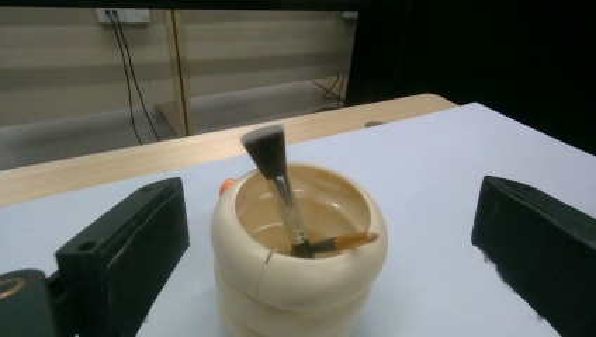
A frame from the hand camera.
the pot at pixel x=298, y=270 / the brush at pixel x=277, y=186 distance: 0.060 metres
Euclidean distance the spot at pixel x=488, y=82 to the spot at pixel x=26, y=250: 1.286 metres
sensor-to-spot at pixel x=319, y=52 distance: 1.751 metres
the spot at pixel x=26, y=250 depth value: 0.239 metres
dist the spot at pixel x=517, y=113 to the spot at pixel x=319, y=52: 1.073 metres
